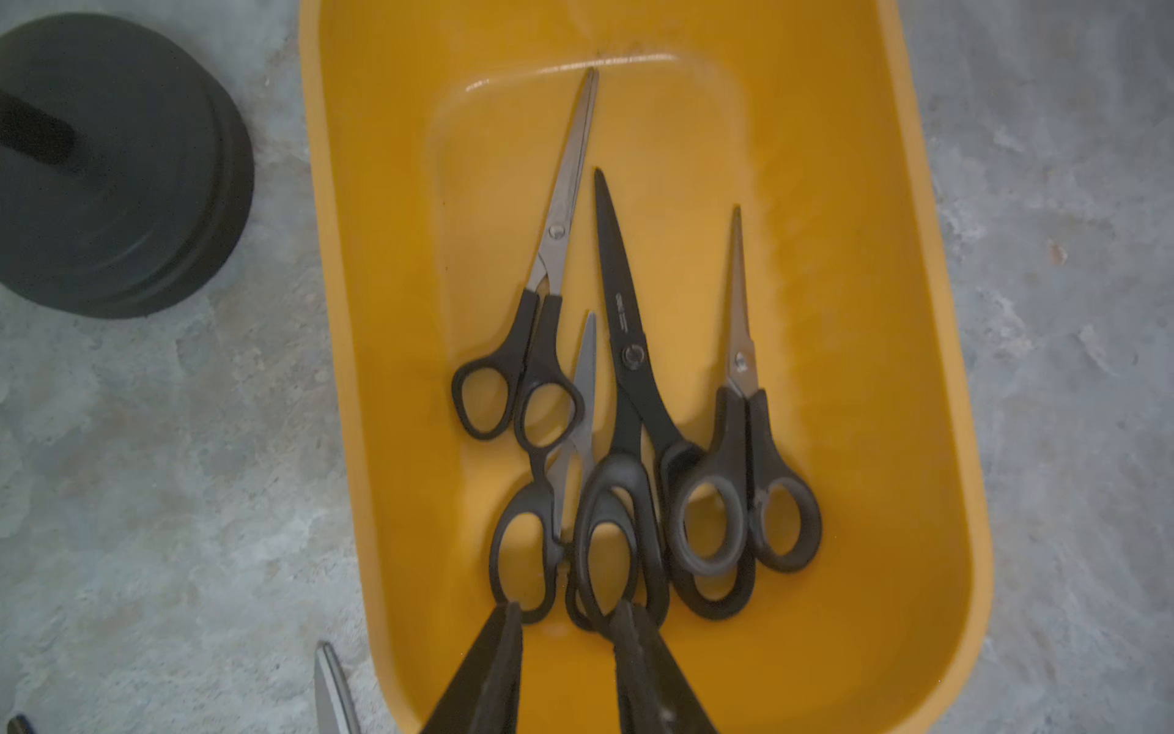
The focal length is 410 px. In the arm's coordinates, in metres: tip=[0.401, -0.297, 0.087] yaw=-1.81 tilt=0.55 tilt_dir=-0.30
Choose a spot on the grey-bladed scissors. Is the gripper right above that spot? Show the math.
Grey-bladed scissors: pixel (540, 498)
Going straight down, the gripper lands at: (571, 532)
Error right in the picture ≈ -0.012 m
Error up in the picture ≈ 0.010 m
Picture right, in the arm's axes = (cos(yaw), sin(yaw)) = (cos(-1.81), sin(-1.81)) = (-0.237, -0.972)
Picture up, in the arm's axes = (-sin(yaw), cos(yaw)) = (0.972, -0.237)
Move = error right × picture right + error up × picture up = -0.012 × (-0.237, -0.972) + 0.010 × (0.972, -0.237) = (0.013, 0.009) m
Goal = tip + move = (0.401, -0.297) + (0.013, 0.009) = (0.414, -0.288) m
Length of the move = √(0.013² + 0.009²) = 0.016 m
Lined up (within 0.02 m)? 0.016 < 0.02, so yes
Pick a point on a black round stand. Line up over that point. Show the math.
Black round stand: pixel (124, 136)
Going straight down, the gripper lands at: (571, 532)
Error right in the picture ≈ -0.163 m
Error up in the picture ≈ 0.136 m
Picture right, in the arm's axes = (cos(yaw), sin(yaw)) = (cos(-1.81), sin(-1.81)) = (-0.237, -0.972)
Picture up, in the arm's axes = (-sin(yaw), cos(yaw)) = (0.972, -0.237)
Move = error right × picture right + error up × picture up = -0.163 × (-0.237, -0.972) + 0.136 × (0.972, -0.237) = (0.171, 0.126) m
Goal = tip + move = (0.401, -0.297) + (0.171, 0.126) = (0.572, -0.171) m
Length of the move = √(0.171² + 0.126²) = 0.212 m
Lined up already (within 0.02 m)? 0.212 ≥ 0.02, so no
